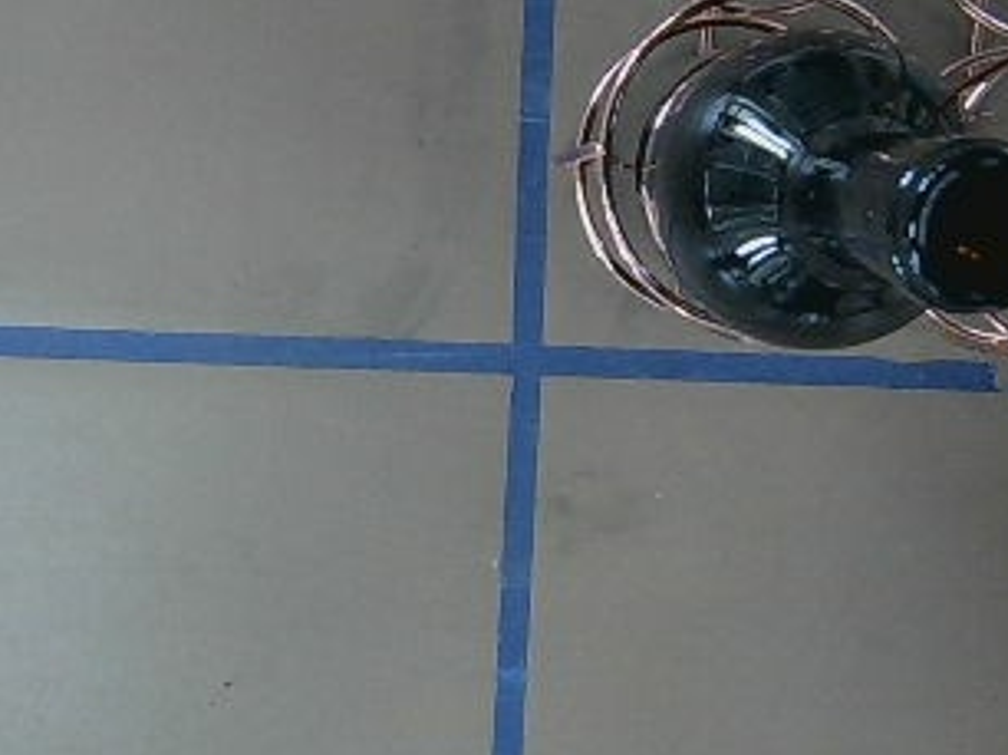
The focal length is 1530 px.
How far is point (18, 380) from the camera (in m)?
0.489
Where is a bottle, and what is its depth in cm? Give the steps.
Pixel: (818, 199)
Opposite edges: (813, 36), (888, 329)
Span in the image = sqrt((888 - 813)**2 + (329 - 36)**2) = 302 px
Actual span ~ 6.6 cm
Depth = focal length * actual span / span in the image = 1530 * 6.6 / 302 = 33.4 cm
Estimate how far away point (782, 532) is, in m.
0.500
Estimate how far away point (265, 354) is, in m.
0.491
